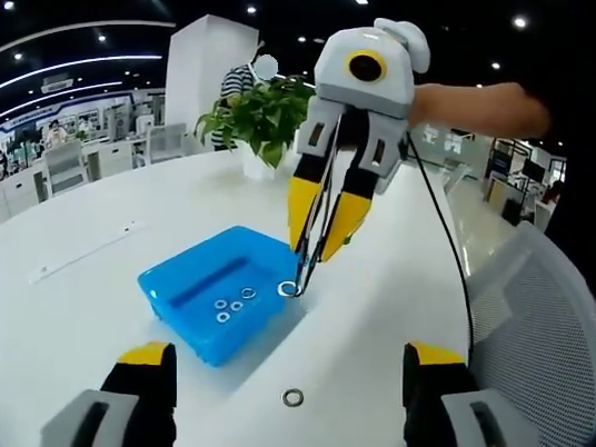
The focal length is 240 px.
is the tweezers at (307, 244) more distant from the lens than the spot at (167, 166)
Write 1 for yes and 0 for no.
0
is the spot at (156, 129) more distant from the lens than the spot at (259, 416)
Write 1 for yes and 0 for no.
1
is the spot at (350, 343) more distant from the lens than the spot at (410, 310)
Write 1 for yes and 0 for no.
0
